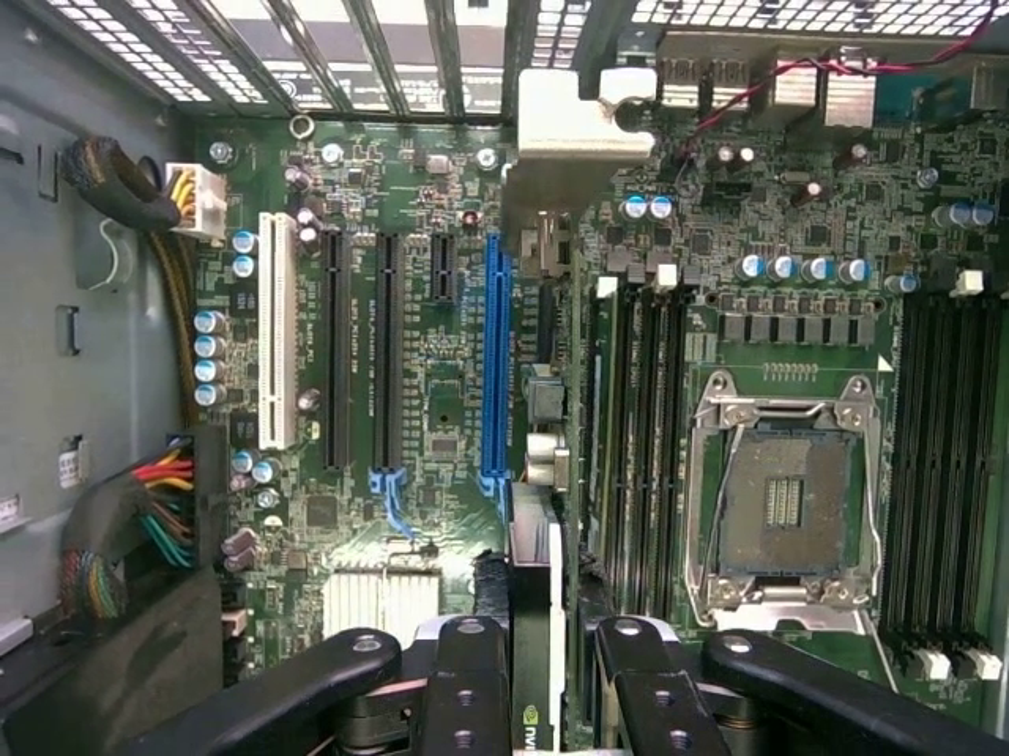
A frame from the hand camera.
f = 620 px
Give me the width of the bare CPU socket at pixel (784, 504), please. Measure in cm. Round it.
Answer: 5 cm
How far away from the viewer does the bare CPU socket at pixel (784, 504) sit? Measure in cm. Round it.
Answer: 24 cm
